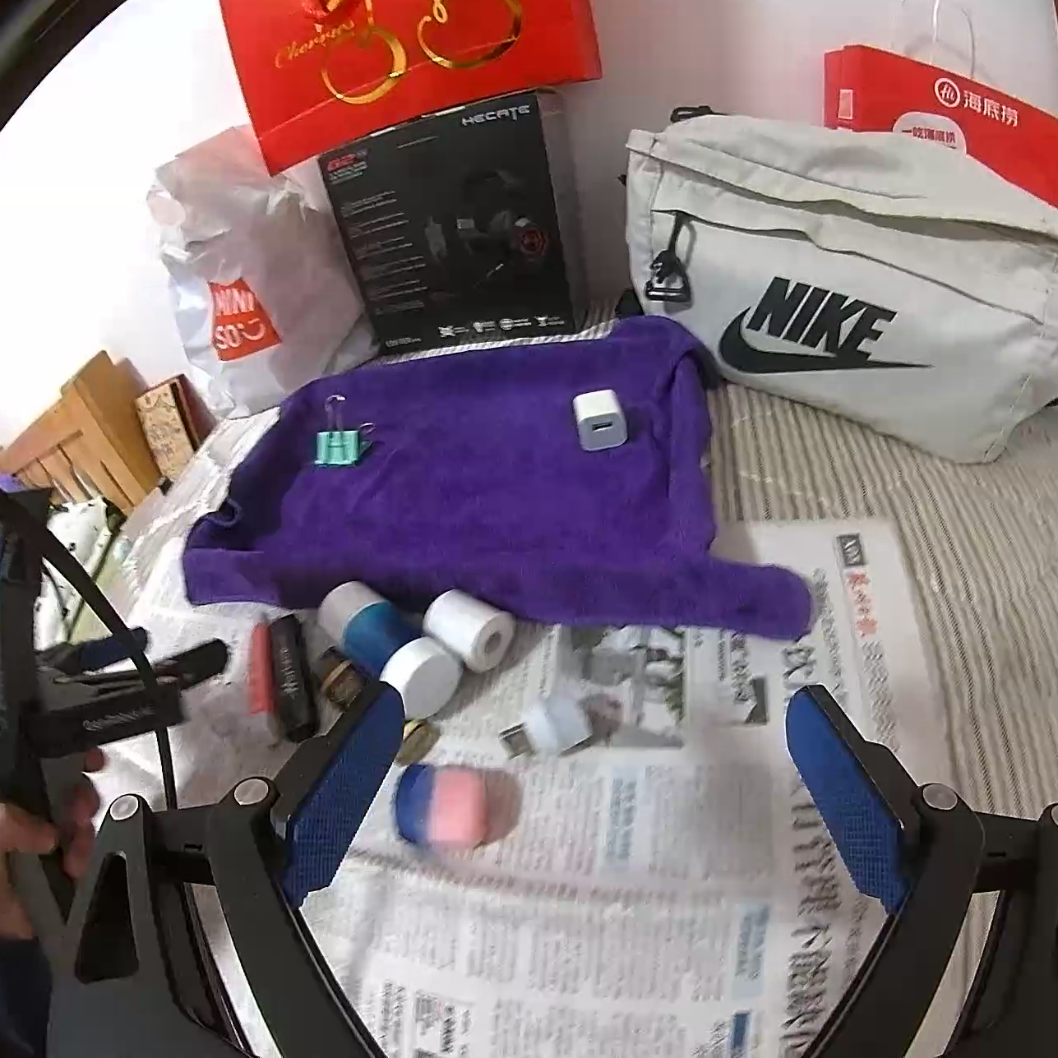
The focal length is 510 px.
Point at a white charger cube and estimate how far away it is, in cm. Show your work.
Location: (599, 420)
Edges: (594, 392), (606, 450)
Apparent size = √((606 - 594)² + (450 - 392)²) = 59 px
Real size ≈ 3.8 cm
Distance from the camera = focal length · real size / apparent size = 510 · 3.8 / 59 = 32.8 cm
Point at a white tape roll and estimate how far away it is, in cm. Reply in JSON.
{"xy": [468, 629], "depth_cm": 21.7}
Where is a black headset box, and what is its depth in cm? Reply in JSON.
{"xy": [464, 228], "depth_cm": 36.7}
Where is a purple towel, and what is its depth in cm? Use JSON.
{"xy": [470, 515], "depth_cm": 29.6}
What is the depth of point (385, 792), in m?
0.20
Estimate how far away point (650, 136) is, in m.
0.26
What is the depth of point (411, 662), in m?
0.20
